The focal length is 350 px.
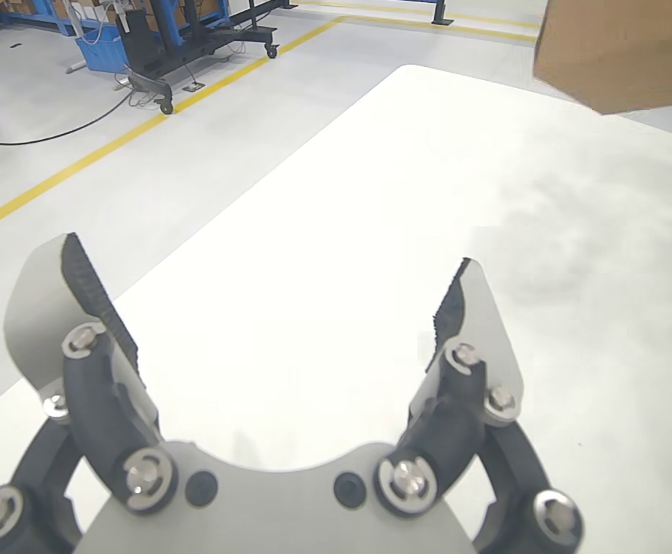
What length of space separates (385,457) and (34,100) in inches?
123.15

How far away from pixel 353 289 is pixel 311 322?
0.195ft

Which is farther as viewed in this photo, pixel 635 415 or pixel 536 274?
pixel 536 274

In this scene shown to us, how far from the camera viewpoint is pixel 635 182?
52.2 centimetres

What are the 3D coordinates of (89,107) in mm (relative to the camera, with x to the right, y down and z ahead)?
(-1566, -1080, 1901)

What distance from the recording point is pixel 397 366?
327 millimetres

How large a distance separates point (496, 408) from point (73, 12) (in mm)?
3556

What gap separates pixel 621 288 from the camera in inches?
16.00

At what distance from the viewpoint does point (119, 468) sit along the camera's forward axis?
0.205 feet

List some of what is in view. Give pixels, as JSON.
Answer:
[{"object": "carton", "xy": [630, 44]}]

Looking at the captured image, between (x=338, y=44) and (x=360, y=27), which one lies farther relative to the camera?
(x=360, y=27)

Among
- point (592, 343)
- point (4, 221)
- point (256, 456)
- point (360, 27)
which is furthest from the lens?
point (360, 27)

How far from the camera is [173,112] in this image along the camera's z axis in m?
1.826

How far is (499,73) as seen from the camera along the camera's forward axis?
2.131 metres

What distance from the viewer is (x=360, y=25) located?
273.2cm

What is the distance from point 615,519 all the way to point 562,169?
43.9cm

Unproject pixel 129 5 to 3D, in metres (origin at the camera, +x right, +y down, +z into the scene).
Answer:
(-1.240, -1.662, 1.775)

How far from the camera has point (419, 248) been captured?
16.56 inches
